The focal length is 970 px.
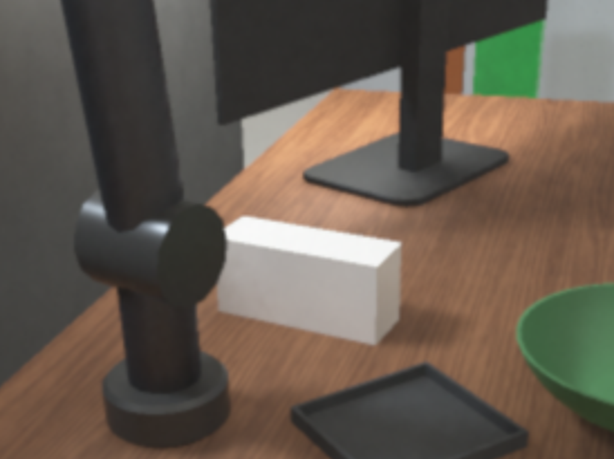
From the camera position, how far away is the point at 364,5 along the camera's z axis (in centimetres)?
104.5

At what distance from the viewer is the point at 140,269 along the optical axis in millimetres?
603

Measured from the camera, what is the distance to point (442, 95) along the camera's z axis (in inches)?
45.34

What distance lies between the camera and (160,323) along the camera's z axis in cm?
63.5

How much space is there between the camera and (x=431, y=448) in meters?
0.64

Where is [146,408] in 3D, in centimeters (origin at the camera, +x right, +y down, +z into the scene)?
(-10.8, 12.0, 64.1)

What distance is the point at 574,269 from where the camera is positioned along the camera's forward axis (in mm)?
912

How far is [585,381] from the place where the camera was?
718 mm

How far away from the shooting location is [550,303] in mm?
744

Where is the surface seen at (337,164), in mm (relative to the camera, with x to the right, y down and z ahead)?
(36, -77, 1183)

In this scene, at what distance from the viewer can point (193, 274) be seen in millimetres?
625
